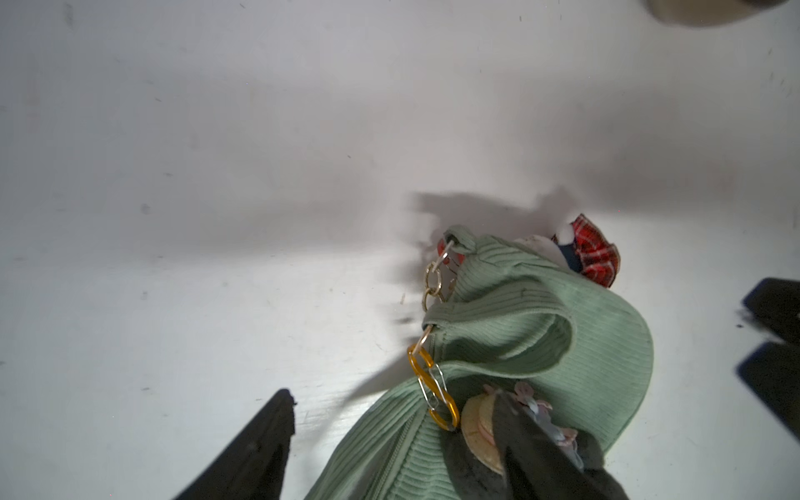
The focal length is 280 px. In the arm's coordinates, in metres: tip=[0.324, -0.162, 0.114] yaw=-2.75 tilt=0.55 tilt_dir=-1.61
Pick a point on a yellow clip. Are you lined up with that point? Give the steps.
Yellow clip: pixel (433, 389)
Spot straight below the gripper: (357, 326)
Error right in the picture ≈ 0.045 m
Error up in the picture ≈ -0.034 m
Picture right, in the arm's axes = (cos(yaw), sin(yaw)) = (cos(-2.75), sin(-2.75)) = (-0.924, -0.382)
Picture up, in the arm's axes = (-sin(yaw), cos(yaw)) = (0.382, -0.924)
Move = error right × picture right + error up × picture up = 0.045 × (-0.924, -0.382) + (-0.034) × (0.382, -0.924) = (-0.055, 0.014) m
Target = tip + move = (0.324, -0.162) + (-0.055, 0.014) = (0.269, -0.148) m
Length of the move = √((-0.055)² + 0.014²) = 0.057 m
Lined up (within 0.02 m)? 0.057 ≥ 0.02, so no
